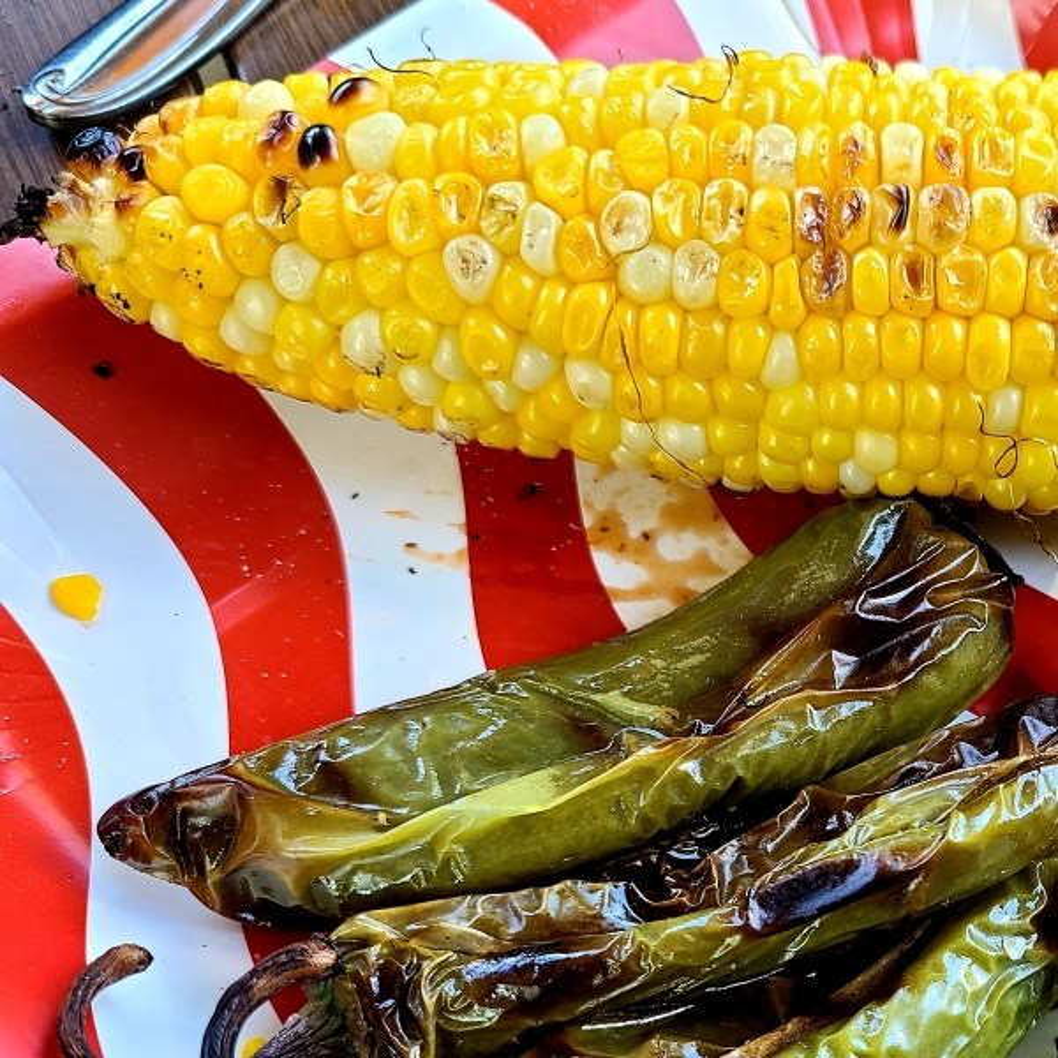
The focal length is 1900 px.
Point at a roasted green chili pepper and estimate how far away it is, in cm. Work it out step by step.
Position in the image: (600, 778)
Edge pixels: (120, 856), (1009, 616)
Apparent span = sqrt((1009 - 120)**2 + (856 - 616)**2) = 921 px
Real span ~ 10.4 cm
Depth = focal length * real span / apparent span = 1900 * 10.4 / 921 = 21.5 cm
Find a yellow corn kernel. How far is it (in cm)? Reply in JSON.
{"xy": [549, 314], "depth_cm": 21.3}
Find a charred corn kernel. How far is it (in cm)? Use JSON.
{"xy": [988, 351], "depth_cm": 20.8}
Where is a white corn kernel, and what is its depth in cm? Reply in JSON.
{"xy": [542, 238], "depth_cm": 21.1}
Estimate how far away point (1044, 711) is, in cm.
21.8
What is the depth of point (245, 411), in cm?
24.9
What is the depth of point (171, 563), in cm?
24.1
